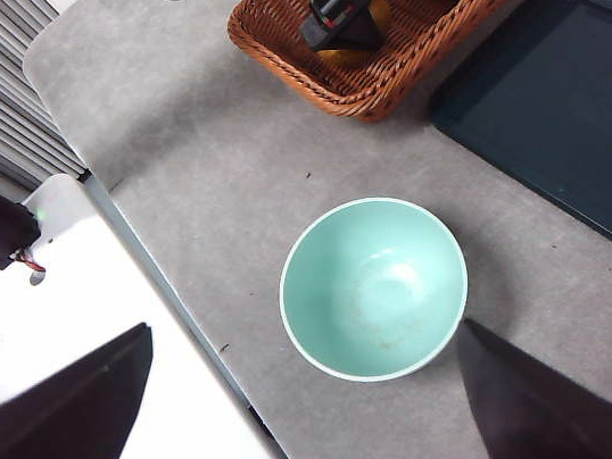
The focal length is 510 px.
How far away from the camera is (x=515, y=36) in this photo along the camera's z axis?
417 millimetres

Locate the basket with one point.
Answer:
[307, 69]

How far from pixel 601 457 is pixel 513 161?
0.331 metres

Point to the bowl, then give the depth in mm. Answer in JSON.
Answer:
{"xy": [373, 285], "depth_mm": 376}

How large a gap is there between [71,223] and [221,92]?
0.660ft

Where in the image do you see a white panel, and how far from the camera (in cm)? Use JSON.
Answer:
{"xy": [68, 319], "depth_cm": 46.6}

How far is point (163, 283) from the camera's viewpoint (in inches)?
18.38

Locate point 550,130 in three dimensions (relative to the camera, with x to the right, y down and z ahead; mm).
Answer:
(178, -73, 374)

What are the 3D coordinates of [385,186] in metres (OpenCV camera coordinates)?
(0.063, -0.034, 0.410)

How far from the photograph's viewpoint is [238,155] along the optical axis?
0.478 meters

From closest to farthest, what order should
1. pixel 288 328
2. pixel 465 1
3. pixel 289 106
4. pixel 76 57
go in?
pixel 288 328 < pixel 465 1 < pixel 289 106 < pixel 76 57

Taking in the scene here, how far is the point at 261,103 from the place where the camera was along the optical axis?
0.495 meters

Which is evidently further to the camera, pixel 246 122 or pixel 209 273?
pixel 246 122

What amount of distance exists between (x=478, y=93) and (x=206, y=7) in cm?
34.4

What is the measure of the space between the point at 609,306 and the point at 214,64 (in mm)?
426

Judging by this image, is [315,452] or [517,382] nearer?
[517,382]

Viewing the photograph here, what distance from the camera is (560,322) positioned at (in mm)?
325

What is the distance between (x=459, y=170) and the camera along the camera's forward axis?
1.286ft

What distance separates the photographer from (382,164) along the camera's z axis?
1.375ft

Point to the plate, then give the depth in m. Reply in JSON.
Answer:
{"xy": [569, 115], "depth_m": 0.373}

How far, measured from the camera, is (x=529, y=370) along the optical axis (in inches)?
3.73
